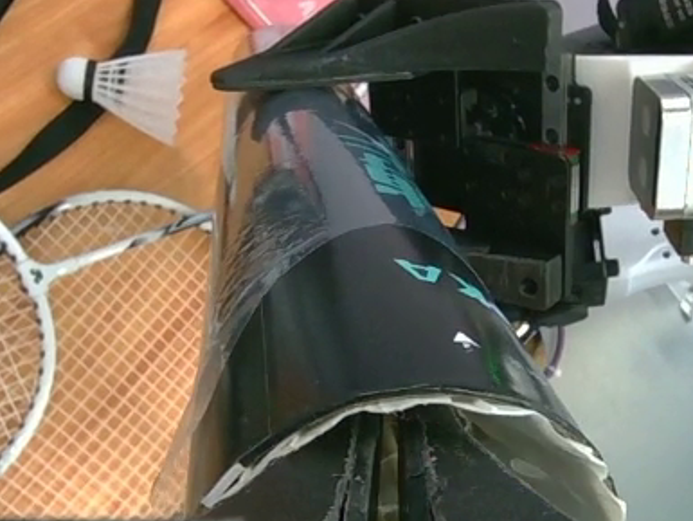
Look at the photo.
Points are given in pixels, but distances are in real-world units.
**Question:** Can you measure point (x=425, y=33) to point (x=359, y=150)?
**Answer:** 8.5 cm.

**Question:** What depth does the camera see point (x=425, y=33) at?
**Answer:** 27.1 cm.

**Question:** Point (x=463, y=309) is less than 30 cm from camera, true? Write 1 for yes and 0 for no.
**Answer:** 1

